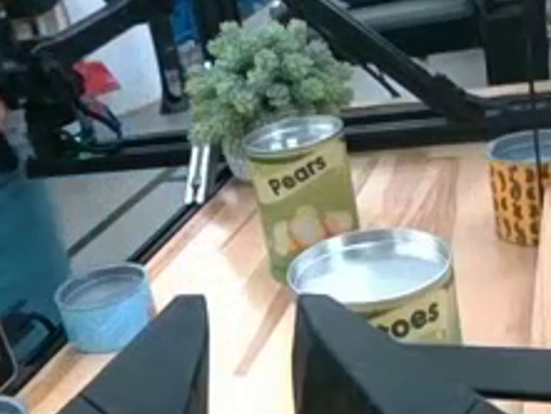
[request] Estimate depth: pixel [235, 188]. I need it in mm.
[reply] 751 mm
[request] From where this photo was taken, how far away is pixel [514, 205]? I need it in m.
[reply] 0.554 m
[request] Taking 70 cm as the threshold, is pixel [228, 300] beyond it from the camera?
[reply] Nope
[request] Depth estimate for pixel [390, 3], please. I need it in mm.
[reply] 1240 mm
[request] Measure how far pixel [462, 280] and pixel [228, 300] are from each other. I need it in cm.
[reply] 14.9 cm
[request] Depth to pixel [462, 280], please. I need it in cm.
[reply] 51.0 cm
